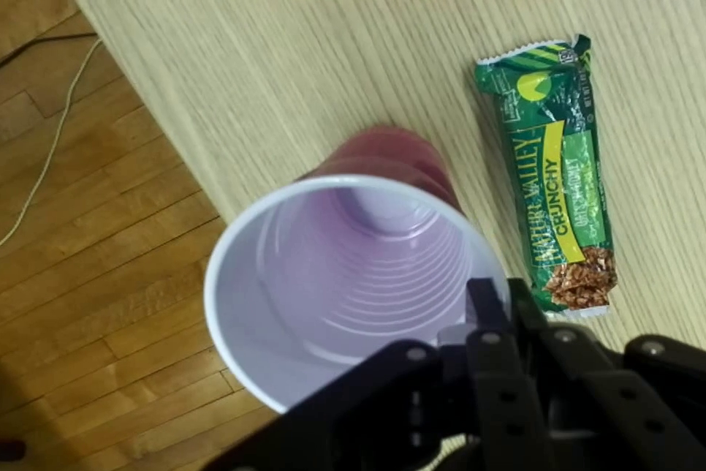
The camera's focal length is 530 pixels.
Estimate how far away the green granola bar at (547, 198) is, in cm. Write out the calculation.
True size ≈ 12.7 cm
Opposite edges: (531, 45), (560, 311)
Size in the image = √((560 − 531)² + (311 − 45)²) = 268 px
Depth = focal length × true size / size in the image = 530 × 12.7 / 268 = 25.1 cm
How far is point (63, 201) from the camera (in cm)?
101.3
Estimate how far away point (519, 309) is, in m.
0.146
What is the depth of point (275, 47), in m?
0.244
